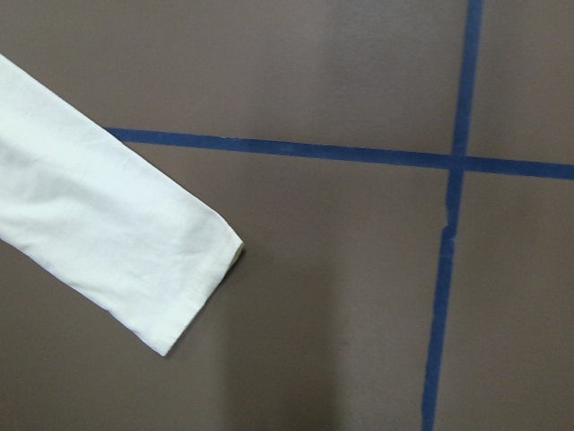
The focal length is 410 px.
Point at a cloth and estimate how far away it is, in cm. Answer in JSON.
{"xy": [88, 208], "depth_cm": 32.1}
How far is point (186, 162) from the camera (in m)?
0.310
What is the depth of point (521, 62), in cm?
26.9
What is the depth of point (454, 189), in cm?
28.0
